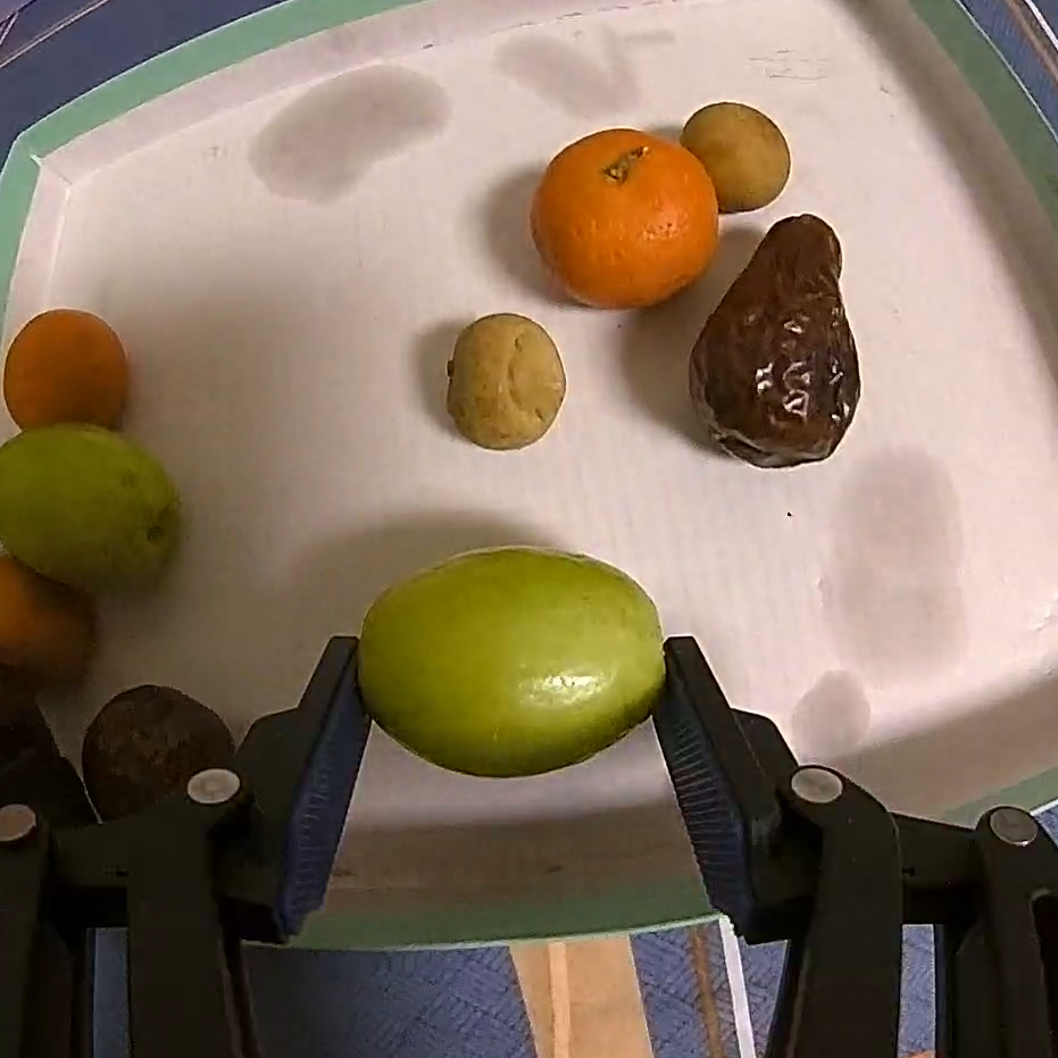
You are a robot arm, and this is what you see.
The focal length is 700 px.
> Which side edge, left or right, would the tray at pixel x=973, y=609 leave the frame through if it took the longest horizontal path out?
left
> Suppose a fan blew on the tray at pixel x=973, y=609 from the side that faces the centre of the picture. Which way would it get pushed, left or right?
right
